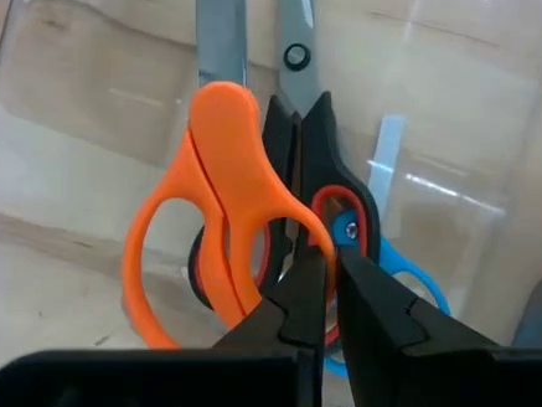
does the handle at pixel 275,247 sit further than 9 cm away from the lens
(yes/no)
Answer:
Yes.
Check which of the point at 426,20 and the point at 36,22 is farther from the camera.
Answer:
The point at 36,22.
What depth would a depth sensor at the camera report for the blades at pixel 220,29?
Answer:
Approximately 17 cm.
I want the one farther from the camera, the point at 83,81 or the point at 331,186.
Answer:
The point at 83,81.
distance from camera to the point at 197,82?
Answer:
Approximately 18 cm.
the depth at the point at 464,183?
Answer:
Approximately 17 cm.
